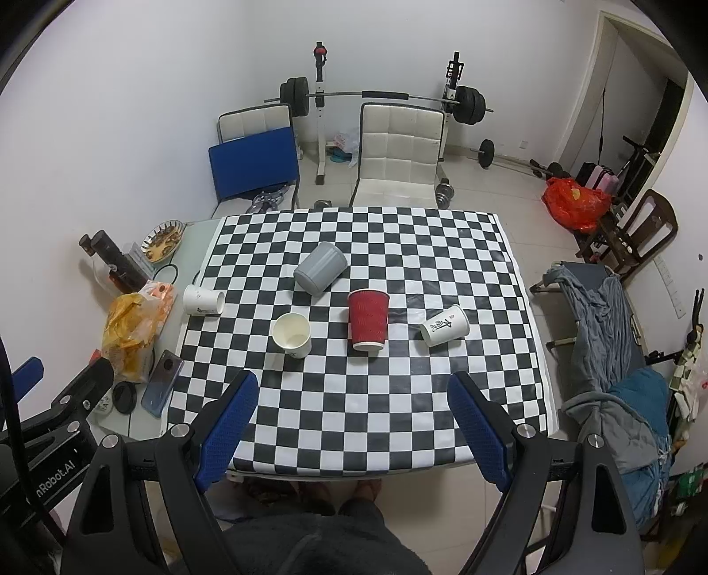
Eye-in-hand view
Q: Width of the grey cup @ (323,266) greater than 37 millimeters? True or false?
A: true
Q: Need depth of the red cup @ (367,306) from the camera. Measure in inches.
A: About 21.4 inches from the camera.
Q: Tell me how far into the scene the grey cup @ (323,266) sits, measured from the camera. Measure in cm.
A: About 59.8 centimeters.
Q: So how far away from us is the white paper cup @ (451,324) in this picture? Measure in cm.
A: It's about 53.7 centimeters away.
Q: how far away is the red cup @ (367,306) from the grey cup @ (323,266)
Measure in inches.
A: roughly 5.5 inches
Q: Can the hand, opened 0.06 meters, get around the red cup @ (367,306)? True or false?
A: false
